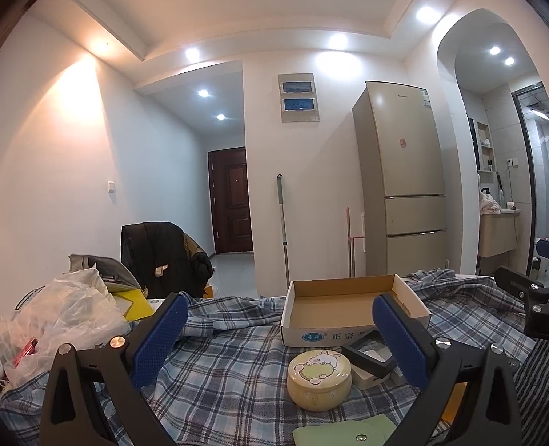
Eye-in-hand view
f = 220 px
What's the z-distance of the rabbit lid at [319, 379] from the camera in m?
Roughly 0.18 m
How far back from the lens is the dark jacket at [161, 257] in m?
Roughly 1.36 m
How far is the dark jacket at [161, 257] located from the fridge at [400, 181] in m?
Roughly 1.66 m
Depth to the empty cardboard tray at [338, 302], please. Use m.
Roughly 0.43 m
